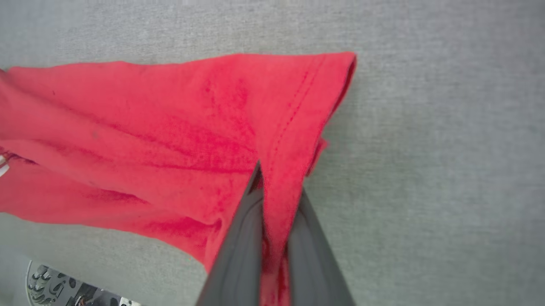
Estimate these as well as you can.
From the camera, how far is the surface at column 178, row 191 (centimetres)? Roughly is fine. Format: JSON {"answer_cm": 14}
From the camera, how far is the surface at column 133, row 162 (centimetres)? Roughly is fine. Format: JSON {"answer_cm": 16}
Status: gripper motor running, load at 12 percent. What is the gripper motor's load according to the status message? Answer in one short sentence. The gripper motor's load is 12 percent.
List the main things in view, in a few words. Red cloth, dark gripper fingers, grey surface, patterned item in the corner
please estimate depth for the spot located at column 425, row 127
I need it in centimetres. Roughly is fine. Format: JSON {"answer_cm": 11}
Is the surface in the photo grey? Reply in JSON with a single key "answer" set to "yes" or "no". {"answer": "yes"}
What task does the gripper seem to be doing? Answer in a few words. Handling or folding cloth
